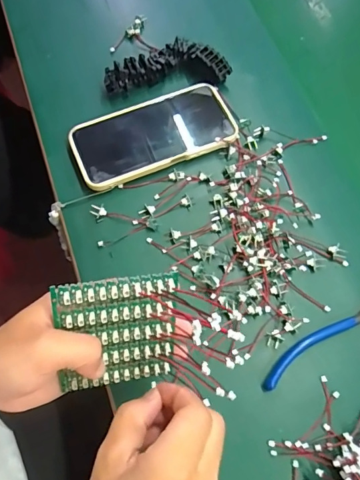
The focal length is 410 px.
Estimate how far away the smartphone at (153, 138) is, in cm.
43.2
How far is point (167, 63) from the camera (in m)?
0.44
